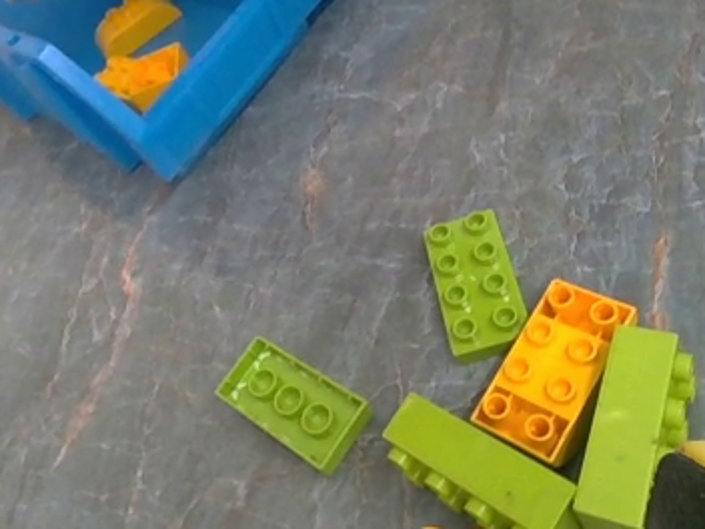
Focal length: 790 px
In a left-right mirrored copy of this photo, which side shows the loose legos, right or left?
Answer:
Left.
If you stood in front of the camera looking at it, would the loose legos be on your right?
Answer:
No.
